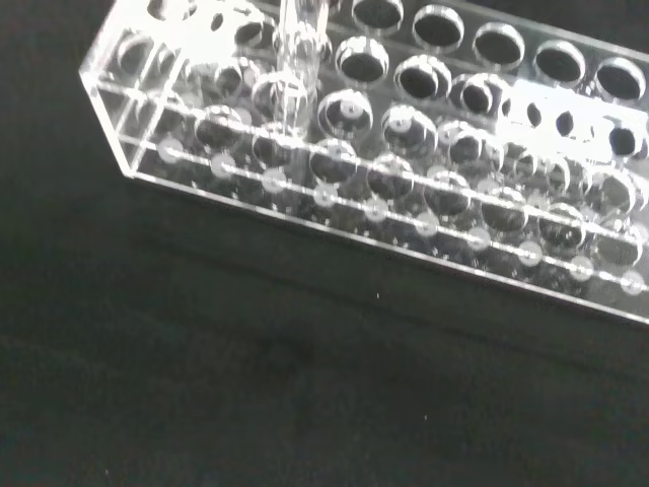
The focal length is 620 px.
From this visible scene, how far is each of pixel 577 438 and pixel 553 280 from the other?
0.221 ft

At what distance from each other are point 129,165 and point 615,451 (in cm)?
23.7

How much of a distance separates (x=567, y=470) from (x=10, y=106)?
286 mm

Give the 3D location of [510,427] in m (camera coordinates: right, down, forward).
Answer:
(0.075, 0.075, 0.257)

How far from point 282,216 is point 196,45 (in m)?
0.080

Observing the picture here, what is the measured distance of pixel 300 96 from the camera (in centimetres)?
23.9

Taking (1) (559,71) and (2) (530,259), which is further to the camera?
(2) (530,259)

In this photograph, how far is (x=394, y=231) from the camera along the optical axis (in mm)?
278

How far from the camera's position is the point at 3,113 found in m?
0.280

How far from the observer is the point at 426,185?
24.9 centimetres

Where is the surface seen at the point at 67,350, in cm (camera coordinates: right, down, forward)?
(-10.3, 4.2, 24.7)

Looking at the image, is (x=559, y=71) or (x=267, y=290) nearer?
(x=559, y=71)

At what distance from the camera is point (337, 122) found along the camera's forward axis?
9.56 inches

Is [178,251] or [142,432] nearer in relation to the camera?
[142,432]

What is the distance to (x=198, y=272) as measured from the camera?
0.264m

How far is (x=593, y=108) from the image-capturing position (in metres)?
0.238

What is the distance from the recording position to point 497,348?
0.268m
